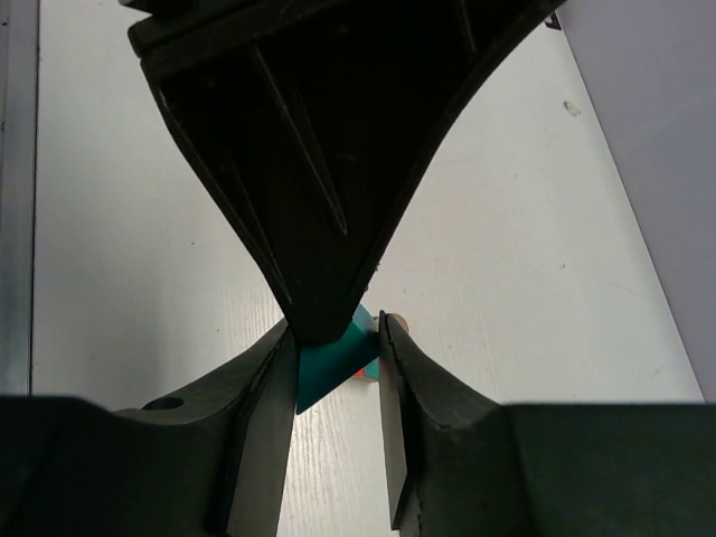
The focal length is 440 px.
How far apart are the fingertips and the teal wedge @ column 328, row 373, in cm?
2.0 centimeters in a straight line.
